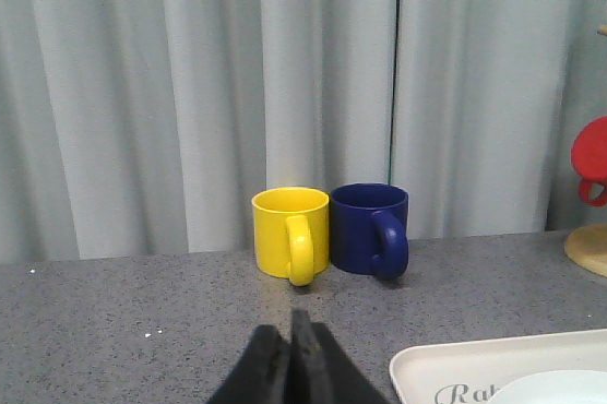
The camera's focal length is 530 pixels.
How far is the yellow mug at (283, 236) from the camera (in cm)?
59.4
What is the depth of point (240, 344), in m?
0.487
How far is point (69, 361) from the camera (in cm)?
47.5
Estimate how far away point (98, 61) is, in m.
0.595
